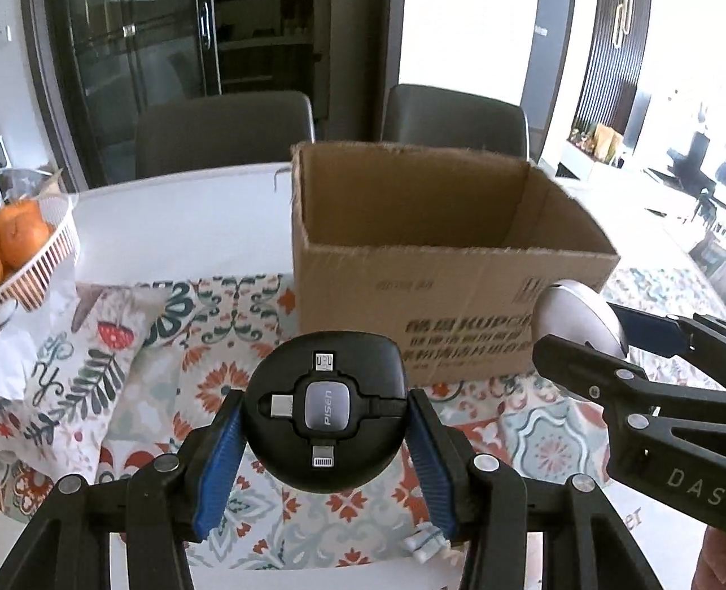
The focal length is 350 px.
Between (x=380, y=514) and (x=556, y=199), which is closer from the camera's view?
(x=380, y=514)

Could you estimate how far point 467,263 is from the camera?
0.18 metres

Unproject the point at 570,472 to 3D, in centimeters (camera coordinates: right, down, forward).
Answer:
(19.1, 15.4, 24.0)

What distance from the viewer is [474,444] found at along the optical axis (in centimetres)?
25.9

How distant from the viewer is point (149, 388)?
26.1 cm

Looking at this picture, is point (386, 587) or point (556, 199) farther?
point (556, 199)

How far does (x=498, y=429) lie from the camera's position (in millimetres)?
269

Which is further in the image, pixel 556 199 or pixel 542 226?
pixel 542 226

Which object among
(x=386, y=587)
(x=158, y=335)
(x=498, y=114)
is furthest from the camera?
(x=498, y=114)

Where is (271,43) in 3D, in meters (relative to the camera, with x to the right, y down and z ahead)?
(-0.732, -2.233, 2.397)

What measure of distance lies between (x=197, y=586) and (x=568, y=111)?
126.74 inches

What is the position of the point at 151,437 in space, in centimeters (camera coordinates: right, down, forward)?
(-17.3, 11.8, 23.0)

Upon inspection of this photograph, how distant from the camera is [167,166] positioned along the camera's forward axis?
22.26 inches

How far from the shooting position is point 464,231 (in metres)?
0.35

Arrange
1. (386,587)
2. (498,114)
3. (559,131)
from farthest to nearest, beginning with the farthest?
1. (559,131)
2. (498,114)
3. (386,587)

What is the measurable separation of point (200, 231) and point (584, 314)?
440 mm

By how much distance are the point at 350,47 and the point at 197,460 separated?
1.64m

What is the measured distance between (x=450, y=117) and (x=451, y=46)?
717 millimetres

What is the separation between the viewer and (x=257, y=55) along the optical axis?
2.45m

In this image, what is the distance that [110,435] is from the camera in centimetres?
22.2

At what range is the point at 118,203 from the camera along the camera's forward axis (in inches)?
18.66

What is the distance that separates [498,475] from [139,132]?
75.6cm

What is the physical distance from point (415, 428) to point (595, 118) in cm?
316.4
